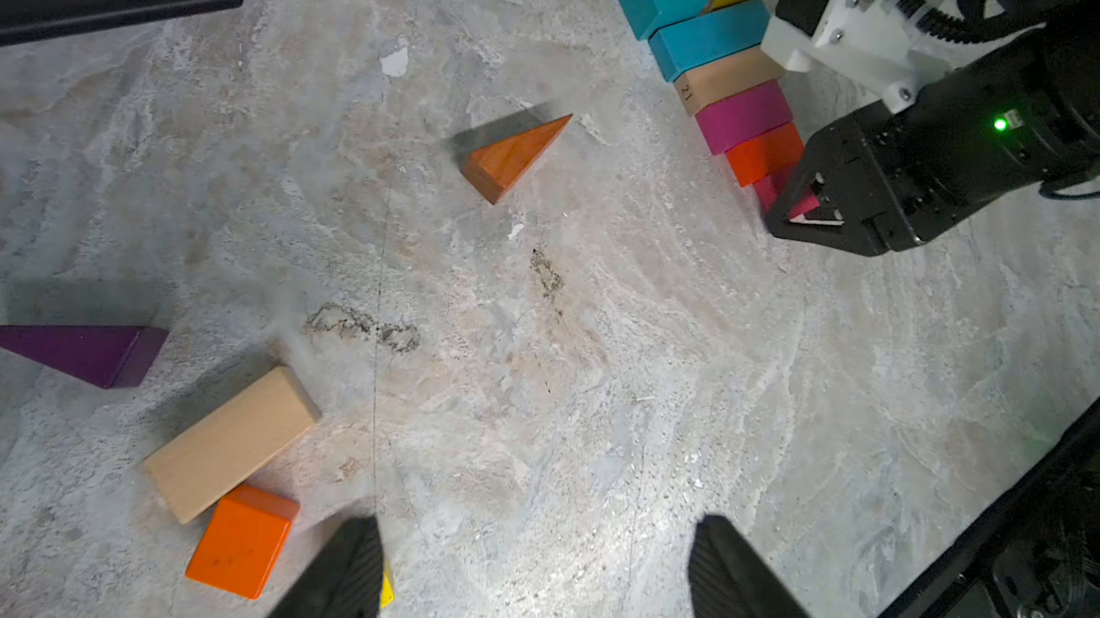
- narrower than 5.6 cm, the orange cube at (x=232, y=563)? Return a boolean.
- true
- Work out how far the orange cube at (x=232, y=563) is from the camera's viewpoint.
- 20.6 cm
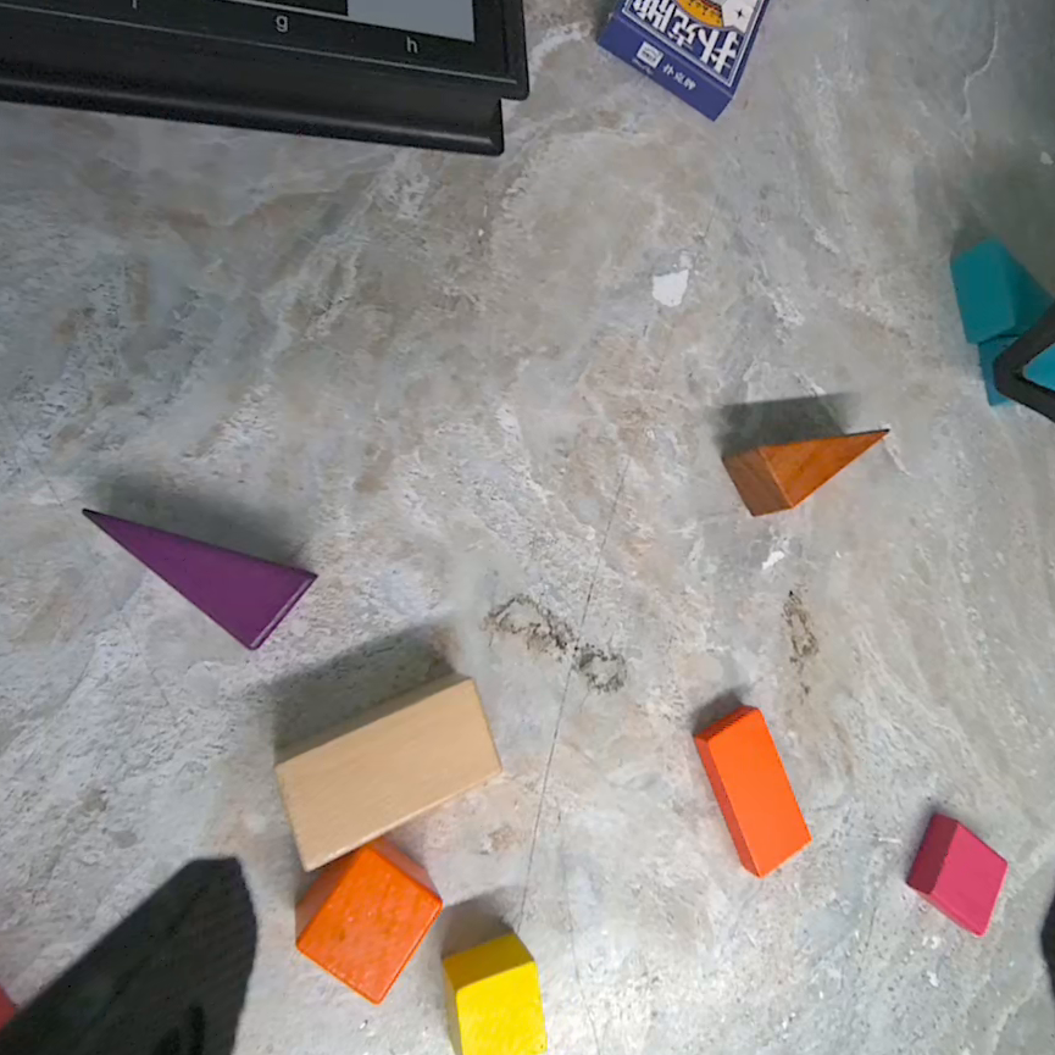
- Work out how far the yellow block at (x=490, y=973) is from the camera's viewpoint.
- 24.4 cm
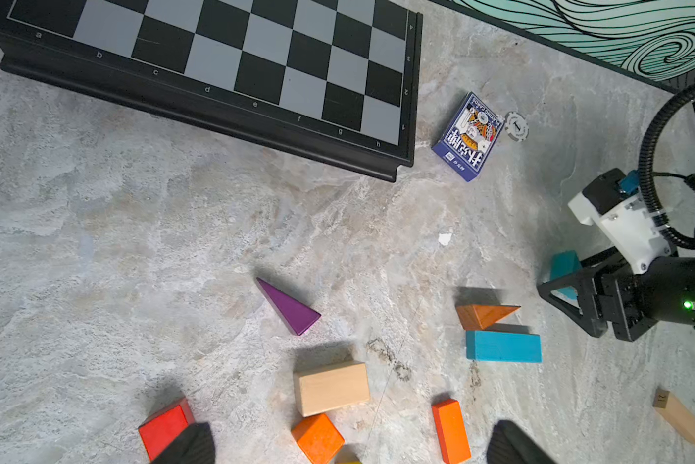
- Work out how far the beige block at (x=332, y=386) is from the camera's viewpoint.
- 27.5 cm
